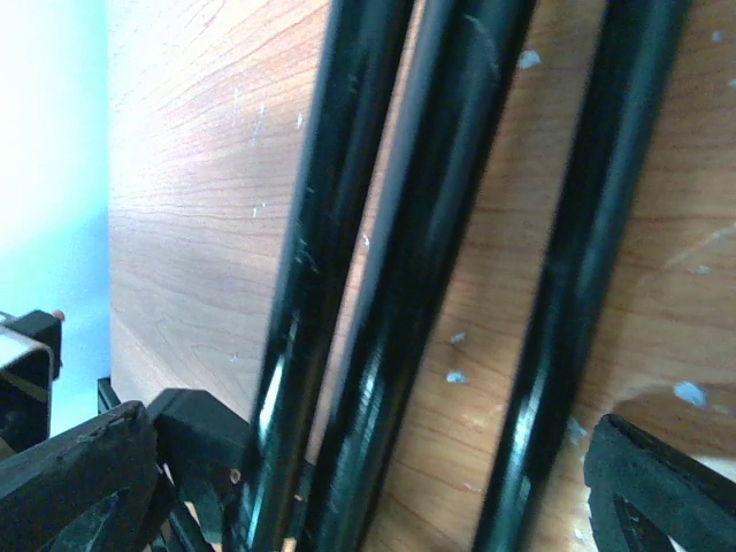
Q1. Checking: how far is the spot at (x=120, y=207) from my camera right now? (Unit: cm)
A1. 45.2 cm.

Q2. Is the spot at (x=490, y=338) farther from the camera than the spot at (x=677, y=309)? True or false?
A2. True.

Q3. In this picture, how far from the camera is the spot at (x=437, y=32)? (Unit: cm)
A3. 8.4 cm.

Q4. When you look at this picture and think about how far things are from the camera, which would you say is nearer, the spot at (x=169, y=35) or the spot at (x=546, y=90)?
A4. The spot at (x=546, y=90).

